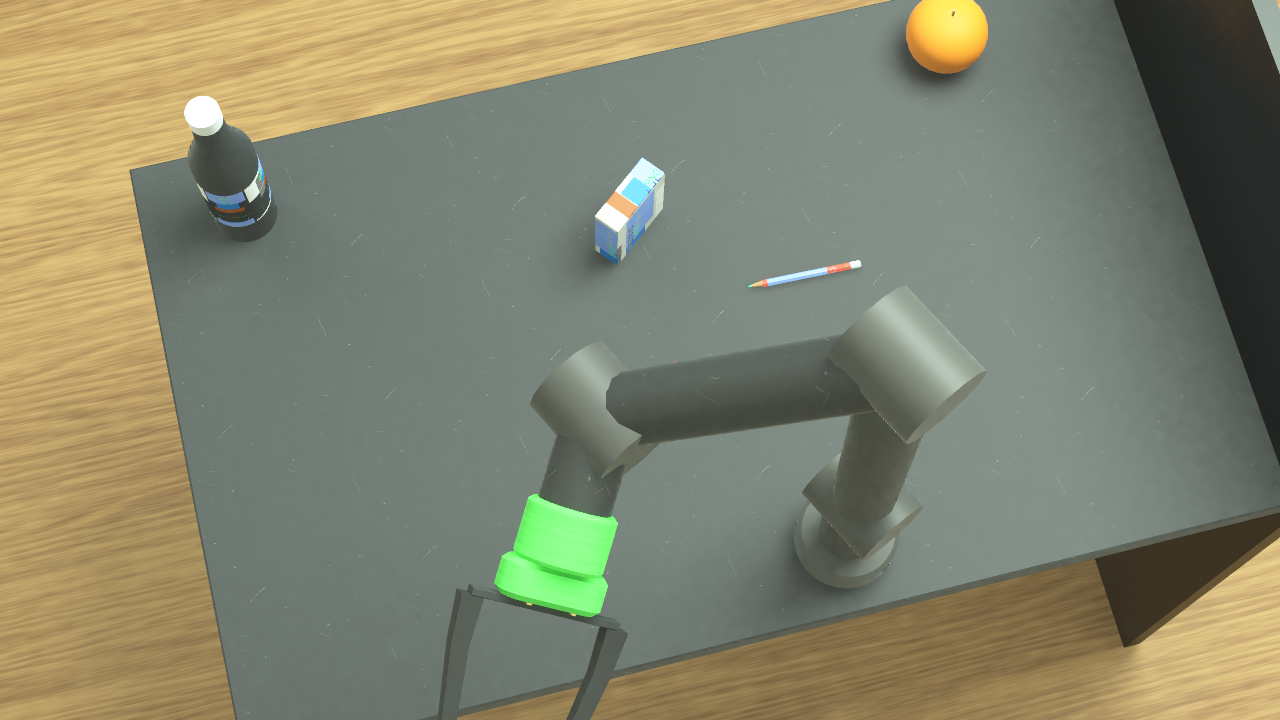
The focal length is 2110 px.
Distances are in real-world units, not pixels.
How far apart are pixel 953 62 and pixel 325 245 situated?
2.062 ft

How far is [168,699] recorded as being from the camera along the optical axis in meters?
2.57

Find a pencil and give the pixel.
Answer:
(807,274)

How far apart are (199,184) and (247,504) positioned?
0.969 feet

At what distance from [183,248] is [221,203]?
0.362 feet

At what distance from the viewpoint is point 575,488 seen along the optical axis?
4.887ft

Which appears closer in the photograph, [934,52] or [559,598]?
[559,598]

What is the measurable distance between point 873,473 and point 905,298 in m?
0.25

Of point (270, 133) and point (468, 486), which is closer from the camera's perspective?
point (468, 486)

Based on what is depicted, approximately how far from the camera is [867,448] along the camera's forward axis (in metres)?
1.52

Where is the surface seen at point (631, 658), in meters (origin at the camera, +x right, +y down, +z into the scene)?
(-0.008, 0.269, 1.899)

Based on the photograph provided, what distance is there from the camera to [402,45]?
284.2cm

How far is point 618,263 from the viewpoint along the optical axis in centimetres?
201.3

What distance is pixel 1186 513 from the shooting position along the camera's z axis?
194.8 cm

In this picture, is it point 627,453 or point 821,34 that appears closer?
point 627,453

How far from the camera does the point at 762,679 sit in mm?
2584

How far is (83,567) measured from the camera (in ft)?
8.58

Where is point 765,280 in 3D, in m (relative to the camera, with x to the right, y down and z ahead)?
(0.119, -0.076, 2.006)
